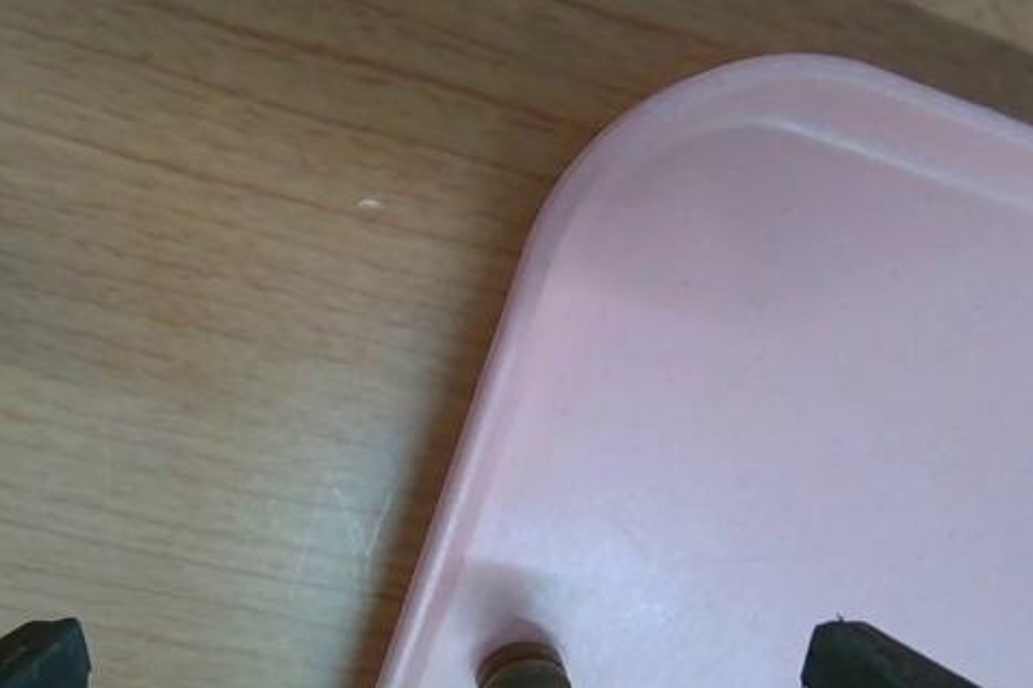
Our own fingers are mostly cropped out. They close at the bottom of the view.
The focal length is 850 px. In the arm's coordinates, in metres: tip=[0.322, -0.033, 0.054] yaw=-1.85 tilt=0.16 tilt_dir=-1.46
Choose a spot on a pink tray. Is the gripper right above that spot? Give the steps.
Pink tray: pixel (812, 374)
Where the gripper would land: (414, 521)
Gap right in the picture ≈ 0.065 m
Gap up in the picture ≈ 0.017 m
Picture right, in the arm's axes = (cos(yaw), sin(yaw)) = (cos(-1.85), sin(-1.85)) = (-0.276, -0.961)
Picture up, in the arm's axes = (-sin(yaw), cos(yaw)) = (0.961, -0.276)
Move = gap right · picture right + gap up · picture up = 0.065 · (-0.276, -0.961) + 0.017 · (0.961, -0.276) = (-0.002, -0.067) m
Target = tip + move = (0.322, -0.033) + (-0.002, -0.067) = (0.320, -0.100) m
Length of the move = √((-0.002)² + (-0.067)²) = 0.067 m
Lined up (within 0.02 m)? 0.067 ≥ 0.02, so no
